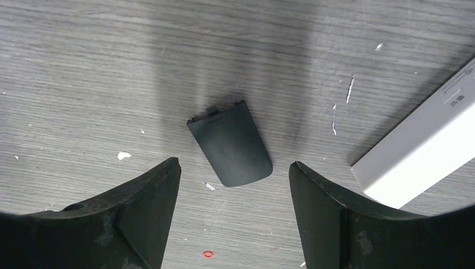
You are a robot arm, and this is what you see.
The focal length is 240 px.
Query: Determine the physical width of the small black back cover near (224, 133). Roughly is fine. Say it as you would aloud.
Result: four centimetres
Query: How far away does the small black back cover near (224, 133) sit from the point where this was shot? Roughly is fine. Say it as you would aloud.
Result: fifteen centimetres
